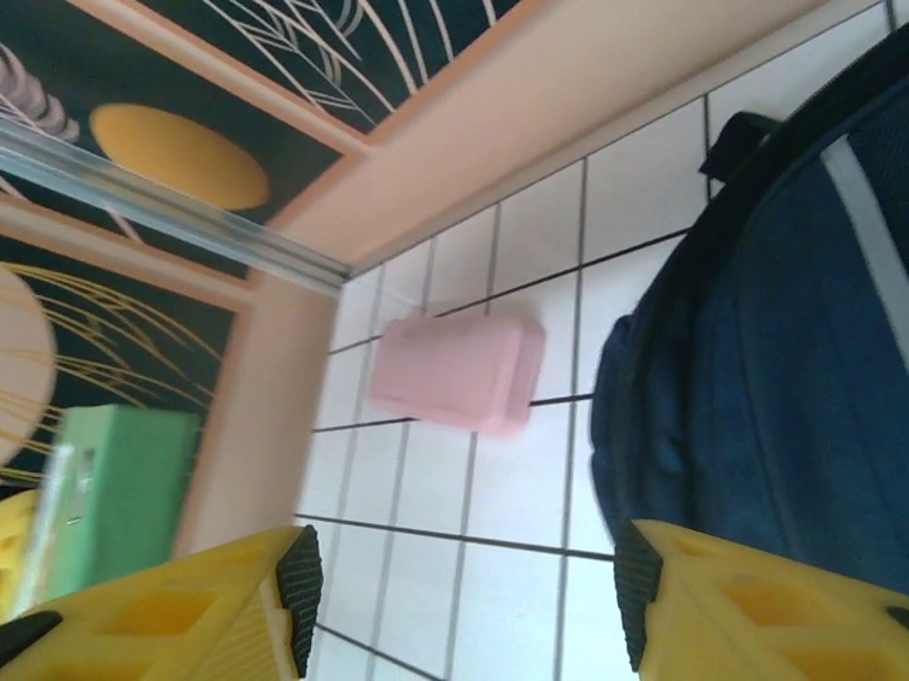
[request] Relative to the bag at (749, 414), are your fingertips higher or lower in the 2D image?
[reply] lower
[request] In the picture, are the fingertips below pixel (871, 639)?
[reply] no
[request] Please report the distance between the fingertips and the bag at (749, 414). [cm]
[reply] 17.1 centimetres
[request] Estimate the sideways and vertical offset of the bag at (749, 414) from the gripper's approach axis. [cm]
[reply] right 11.4 centimetres; down 5.0 centimetres
